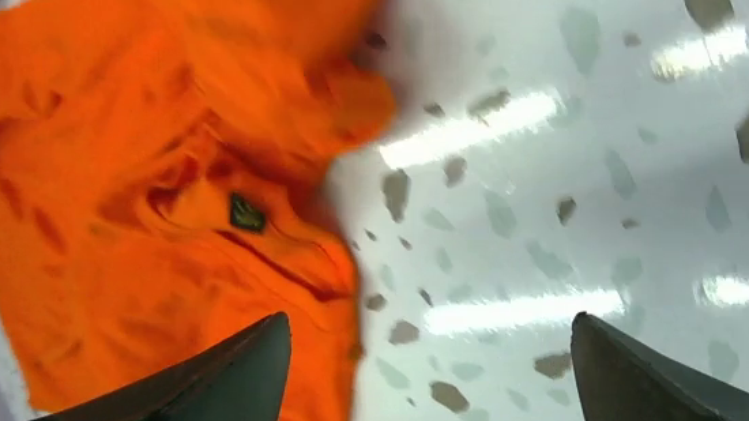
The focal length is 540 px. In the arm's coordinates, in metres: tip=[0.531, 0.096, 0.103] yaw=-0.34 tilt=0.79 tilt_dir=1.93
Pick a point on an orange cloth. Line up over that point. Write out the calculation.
Orange cloth: pixel (180, 79)
Going straight down, the gripper lands at: (538, 255)
Offset right in the image ≈ -0.191 m
Offset up in the image ≈ 0.068 m
Image right, in the arm's axes = (cos(yaw), sin(yaw)) = (cos(-0.34), sin(-0.34)) = (0.943, -0.333)
Image up, in the arm's axes = (-sin(yaw), cos(yaw)) = (0.333, 0.943)
Move = offset right × image right + offset up × image up = -0.191 × (0.943, -0.333) + 0.068 × (0.333, 0.943) = (-0.157, 0.128) m
New position = tip + move = (0.531, 0.096) + (-0.157, 0.128) = (0.374, 0.224) m
Distance to move = √((-0.157)² + 0.128²) = 0.203 m
Lined up before the move (within 0.02 m)? 0.203 ≥ 0.02, so no
